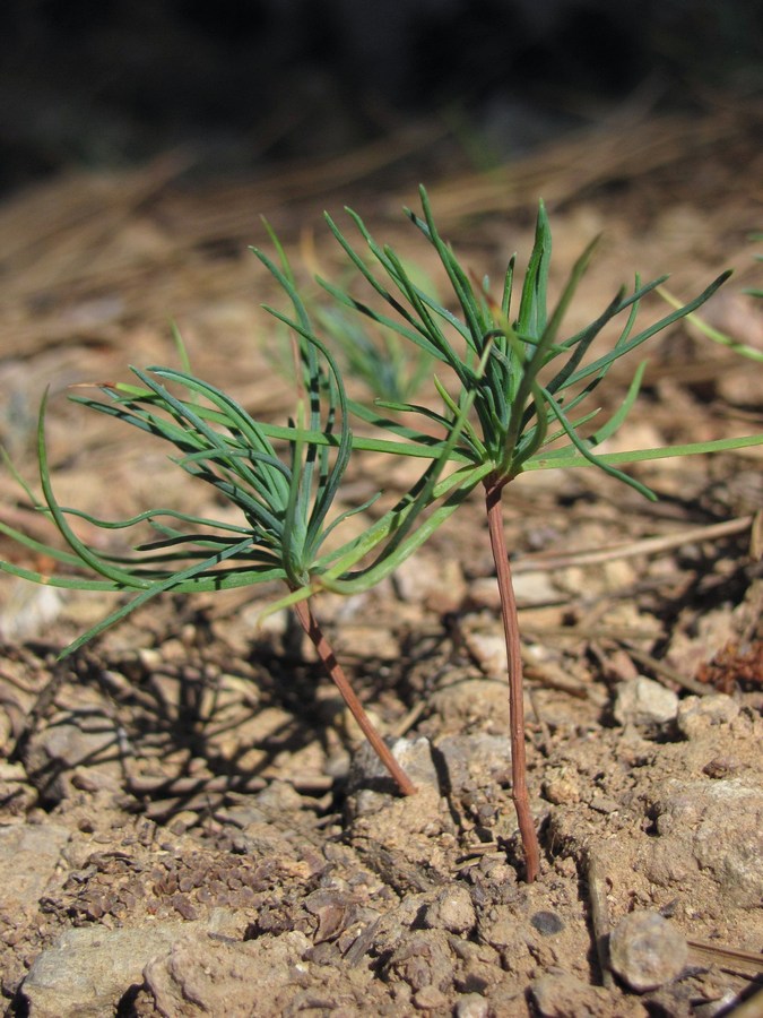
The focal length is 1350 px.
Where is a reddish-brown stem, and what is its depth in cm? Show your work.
Position in the image: (512, 676)
Endpoints: (492, 476), (532, 880)
Size in pixels = sqrt((532 - 492)^2 + (880 - 476)^2) = 406 px
True size ≈ 4.5 cm
Distance = focal length * true size / size in pixels = 1350 * 4.5 / 406 = 15.0 cm
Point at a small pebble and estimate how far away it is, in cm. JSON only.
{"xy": [647, 950], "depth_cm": 14.0}
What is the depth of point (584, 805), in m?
0.164
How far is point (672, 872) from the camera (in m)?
0.151
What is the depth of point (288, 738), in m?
0.193
